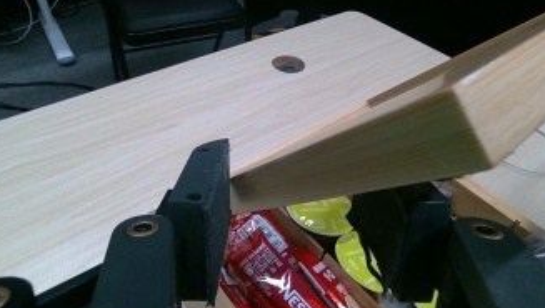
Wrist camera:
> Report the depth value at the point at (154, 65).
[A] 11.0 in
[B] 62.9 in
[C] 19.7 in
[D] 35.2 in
B
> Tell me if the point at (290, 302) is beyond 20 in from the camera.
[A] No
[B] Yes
A
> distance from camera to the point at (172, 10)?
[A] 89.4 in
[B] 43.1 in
B
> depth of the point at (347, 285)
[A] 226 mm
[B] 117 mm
A
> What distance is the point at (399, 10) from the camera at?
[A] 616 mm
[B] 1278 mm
B
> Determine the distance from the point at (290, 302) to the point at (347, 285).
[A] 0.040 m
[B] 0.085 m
A
